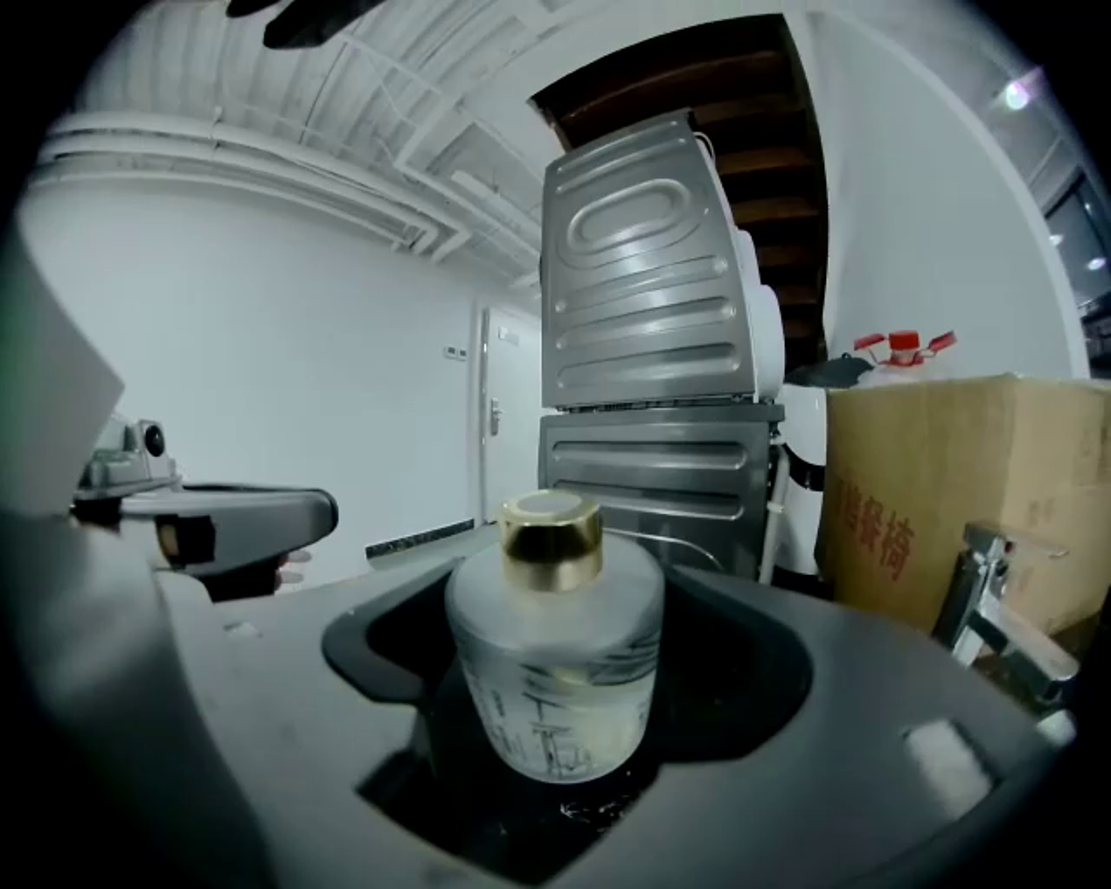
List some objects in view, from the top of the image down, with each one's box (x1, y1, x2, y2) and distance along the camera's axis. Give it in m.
1. gray metal washing machine: [538, 113, 783, 578], 0.471 m
2. white door: [481, 309, 542, 521], 2.465 m

